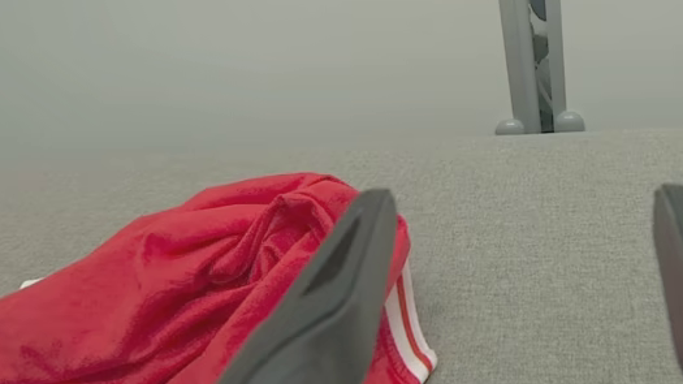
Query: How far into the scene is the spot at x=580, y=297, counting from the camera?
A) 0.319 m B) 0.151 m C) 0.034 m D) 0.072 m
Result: A
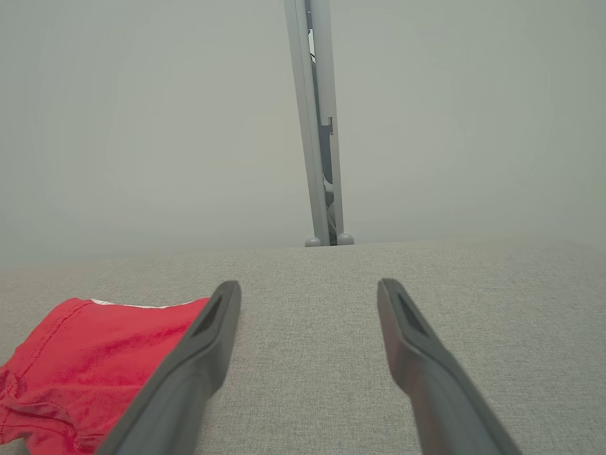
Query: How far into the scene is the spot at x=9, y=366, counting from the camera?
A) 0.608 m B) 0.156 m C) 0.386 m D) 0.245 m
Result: D
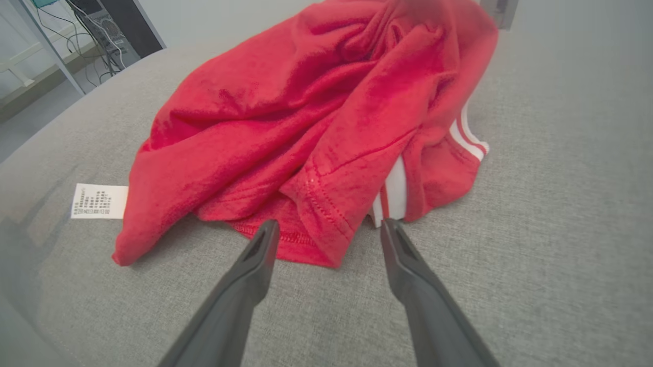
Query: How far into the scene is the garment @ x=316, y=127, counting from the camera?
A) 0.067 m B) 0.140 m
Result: B
